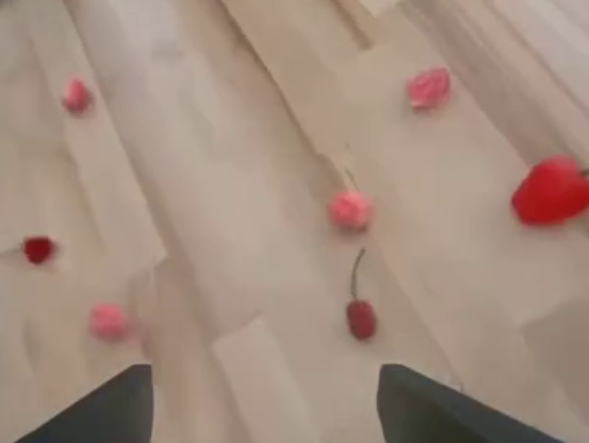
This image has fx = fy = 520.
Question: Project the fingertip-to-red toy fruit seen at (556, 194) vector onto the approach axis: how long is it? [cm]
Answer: About 21.3 cm

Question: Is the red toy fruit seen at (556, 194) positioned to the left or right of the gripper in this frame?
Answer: Right

